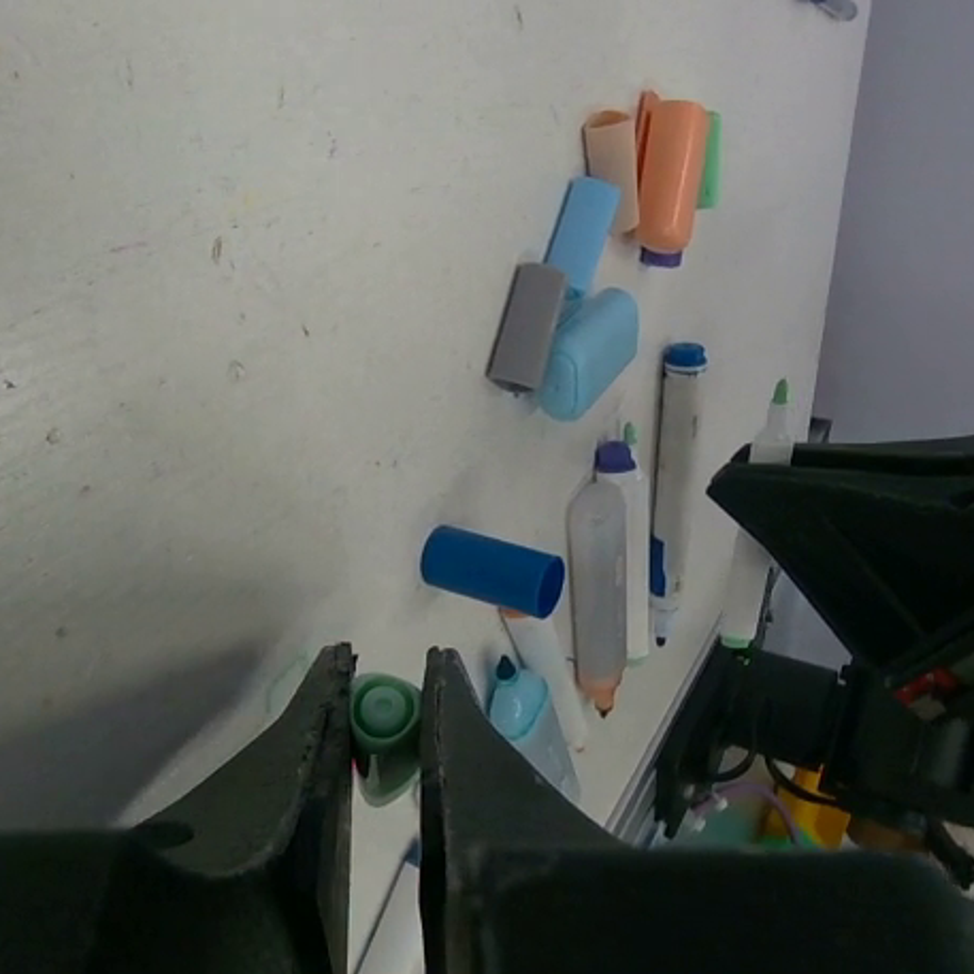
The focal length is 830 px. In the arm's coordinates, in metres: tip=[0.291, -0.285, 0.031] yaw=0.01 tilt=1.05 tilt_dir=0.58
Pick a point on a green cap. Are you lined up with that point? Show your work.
Green cap: at (384, 721)
Going straight down, the gripper lands at: (299, 620)
Error right in the picture ≈ -0.021 m, ignoring height (the point only appears right of the landing spot because of the viewpoint)
Error up in the picture ≈ 0.002 m
Picture right, in the arm's axes = (cos(yaw), sin(yaw)) = (cos(0.01), sin(0.01)) = (1.000, 0.010)
Picture up, in the arm's axes = (-sin(yaw), cos(yaw)) = (-0.010, 1.000)
Move = error right × picture right + error up × picture up = -0.021 × (1.000, 0.010) + 0.002 × (-0.010, 1.000) = (-0.021, 0.002) m
Goal = tip + move = (0.291, -0.285) + (-0.021, 0.002) = (0.270, -0.283) m
Distance to move = √((-0.021)² + 0.002²) = 0.021 m
Lined up (within 0.02 m)? 0.021 ≥ 0.02, so no
